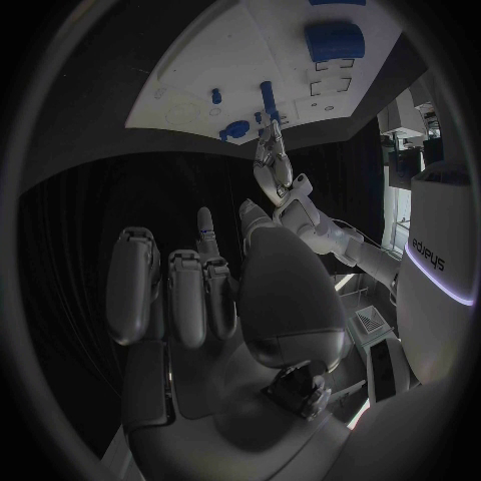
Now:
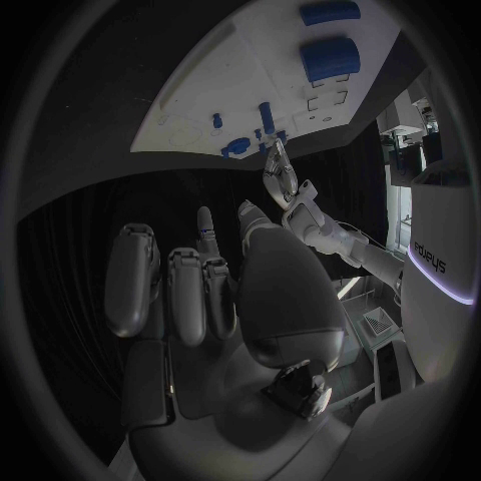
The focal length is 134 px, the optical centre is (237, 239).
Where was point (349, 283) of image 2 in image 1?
[342, 279]
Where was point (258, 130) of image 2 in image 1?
[258, 113]
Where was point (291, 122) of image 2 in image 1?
[292, 108]
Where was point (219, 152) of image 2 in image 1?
[217, 135]
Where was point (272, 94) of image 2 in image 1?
[274, 74]
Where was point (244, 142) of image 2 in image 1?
[243, 126]
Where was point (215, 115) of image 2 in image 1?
[215, 91]
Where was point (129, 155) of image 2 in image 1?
[124, 132]
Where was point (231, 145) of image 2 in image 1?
[230, 128]
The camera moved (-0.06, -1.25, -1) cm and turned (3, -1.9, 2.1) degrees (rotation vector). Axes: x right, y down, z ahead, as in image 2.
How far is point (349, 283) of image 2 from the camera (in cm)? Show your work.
In image 1: (342, 279)
Lens distortion: too large to triangulate
Depth ≈ 152.9 cm
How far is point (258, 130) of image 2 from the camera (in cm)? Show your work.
In image 1: (258, 113)
Lens distortion: too large to triangulate
Depth ≈ 27.0 cm
